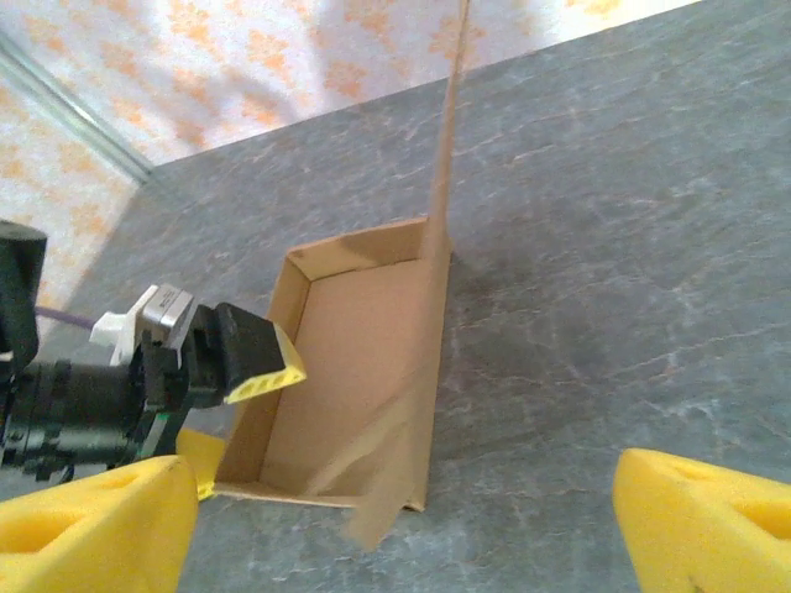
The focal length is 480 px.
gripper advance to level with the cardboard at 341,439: 19.7 cm
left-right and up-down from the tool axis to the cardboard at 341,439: 4.3 cm to the left and 17.4 cm down
